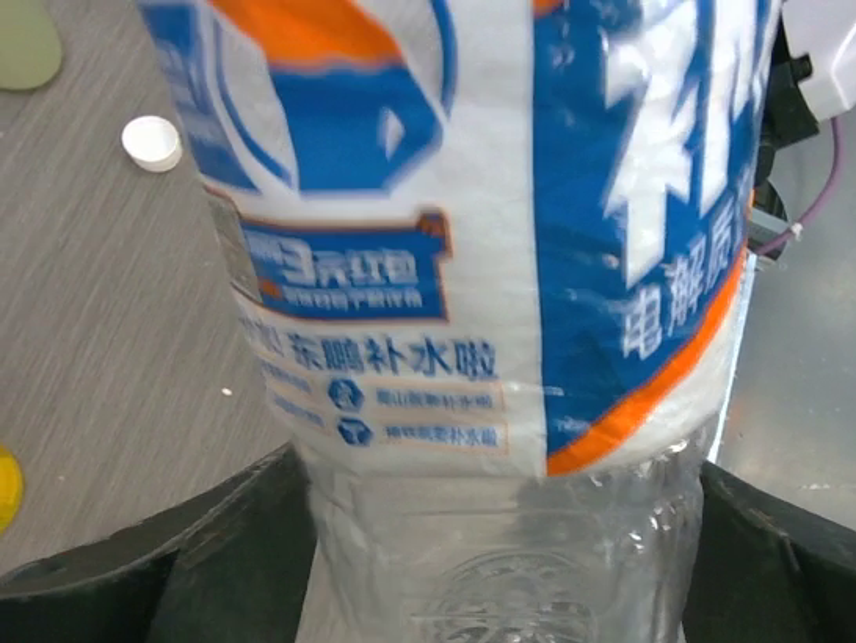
Is the yellow cap at <11, 482> at a distance of less than 100 millimeters from the tips of the gripper fingers? True or false?
=> False
Is the fingertip distance to the white cap at <151, 140> shorter than 150 millimeters? True or false?
=> False
